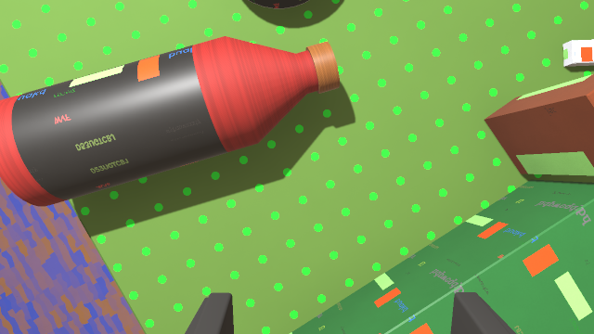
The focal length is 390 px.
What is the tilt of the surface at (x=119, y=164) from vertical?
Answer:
42 degrees
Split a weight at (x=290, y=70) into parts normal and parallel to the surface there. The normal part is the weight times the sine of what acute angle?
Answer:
61 degrees
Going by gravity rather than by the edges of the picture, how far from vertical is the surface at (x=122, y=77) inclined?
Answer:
54 degrees
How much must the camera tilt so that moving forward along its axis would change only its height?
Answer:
2 degrees
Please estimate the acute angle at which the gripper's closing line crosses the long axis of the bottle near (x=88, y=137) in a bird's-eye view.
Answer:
16 degrees
